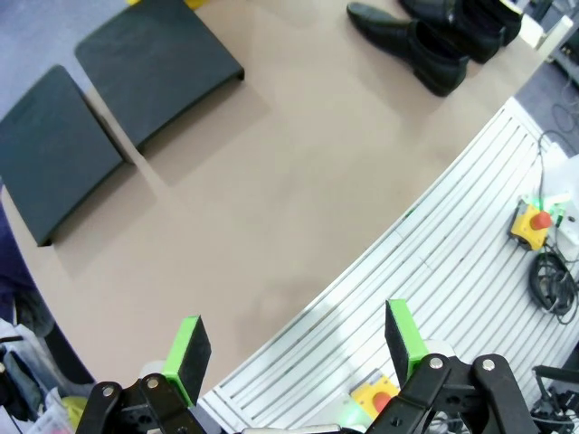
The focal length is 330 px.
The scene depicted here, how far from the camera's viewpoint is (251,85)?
54.4cm

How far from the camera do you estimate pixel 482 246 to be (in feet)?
2.077

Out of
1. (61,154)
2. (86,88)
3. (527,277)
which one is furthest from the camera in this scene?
(527,277)

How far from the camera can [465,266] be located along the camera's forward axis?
2.052 ft

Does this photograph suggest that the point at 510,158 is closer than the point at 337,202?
No

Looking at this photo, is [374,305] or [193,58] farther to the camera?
[374,305]

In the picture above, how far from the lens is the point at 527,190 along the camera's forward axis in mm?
656

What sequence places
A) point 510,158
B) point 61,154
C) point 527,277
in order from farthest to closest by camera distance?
point 510,158, point 527,277, point 61,154

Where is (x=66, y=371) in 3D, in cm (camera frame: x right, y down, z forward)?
(-59.9, 39.2, 66.0)

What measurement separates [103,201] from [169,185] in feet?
0.421

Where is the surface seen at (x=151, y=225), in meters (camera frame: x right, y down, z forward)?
(-0.228, 0.004, 0.498)

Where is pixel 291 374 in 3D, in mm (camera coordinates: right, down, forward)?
(-2, 293, 589)

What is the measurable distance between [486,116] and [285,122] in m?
0.393

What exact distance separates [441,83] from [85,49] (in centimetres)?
63.4

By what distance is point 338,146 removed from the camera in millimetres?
524

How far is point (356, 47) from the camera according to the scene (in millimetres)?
563

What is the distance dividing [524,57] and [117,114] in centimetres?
88.0

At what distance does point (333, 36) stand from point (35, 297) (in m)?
1.016

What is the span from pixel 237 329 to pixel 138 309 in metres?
0.164

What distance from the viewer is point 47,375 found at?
2.091 ft

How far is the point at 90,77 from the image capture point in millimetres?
442

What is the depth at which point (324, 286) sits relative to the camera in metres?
0.483

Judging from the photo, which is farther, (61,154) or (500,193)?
(500,193)
